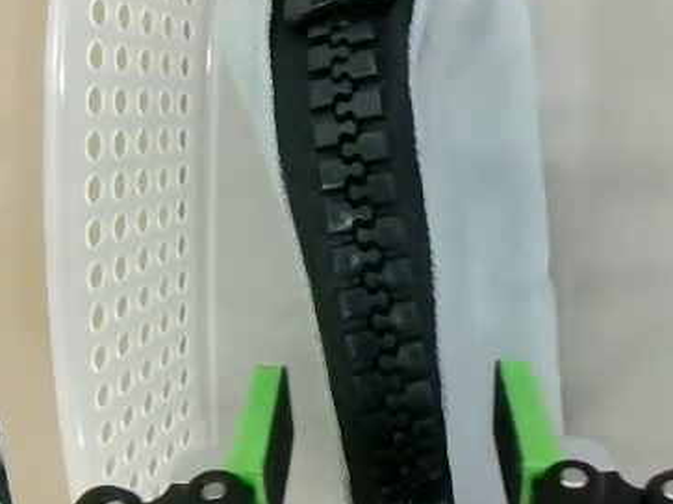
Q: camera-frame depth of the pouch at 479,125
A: 205 millimetres
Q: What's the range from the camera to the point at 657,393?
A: 208 millimetres
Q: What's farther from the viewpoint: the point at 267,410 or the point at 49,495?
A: the point at 49,495
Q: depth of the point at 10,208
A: 257 millimetres
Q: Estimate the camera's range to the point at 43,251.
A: 256 millimetres
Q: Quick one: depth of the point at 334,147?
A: 125 millimetres
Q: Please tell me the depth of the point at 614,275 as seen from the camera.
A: 205 millimetres
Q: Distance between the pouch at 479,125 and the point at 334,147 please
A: 94 millimetres
